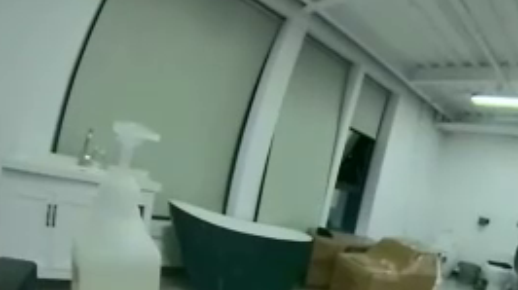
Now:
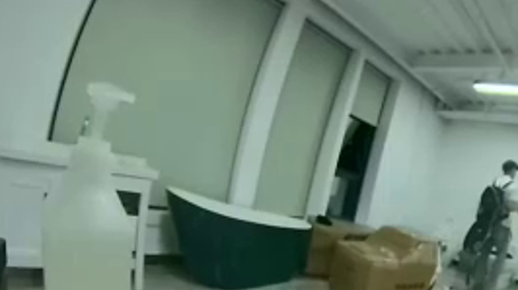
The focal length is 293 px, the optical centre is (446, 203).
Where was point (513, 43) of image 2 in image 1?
[509, 57]
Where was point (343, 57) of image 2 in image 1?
[343, 71]
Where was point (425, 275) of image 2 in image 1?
[425, 287]
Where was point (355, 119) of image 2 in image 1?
[354, 132]
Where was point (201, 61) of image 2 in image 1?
[203, 75]
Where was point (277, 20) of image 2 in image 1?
[277, 35]
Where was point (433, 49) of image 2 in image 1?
[431, 63]
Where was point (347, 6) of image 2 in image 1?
[346, 21]
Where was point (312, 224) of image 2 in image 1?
[313, 237]
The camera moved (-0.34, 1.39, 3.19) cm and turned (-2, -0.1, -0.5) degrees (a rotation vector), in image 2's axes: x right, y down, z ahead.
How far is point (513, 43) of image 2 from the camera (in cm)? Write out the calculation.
Same point in image 1: (509, 57)
Lens distortion: too large to triangulate
Estimated depth ≈ 304.8 cm
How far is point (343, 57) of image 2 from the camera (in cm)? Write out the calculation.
Same point in image 1: (343, 71)
Lens distortion: too large to triangulate
Estimated depth ≈ 326.3 cm
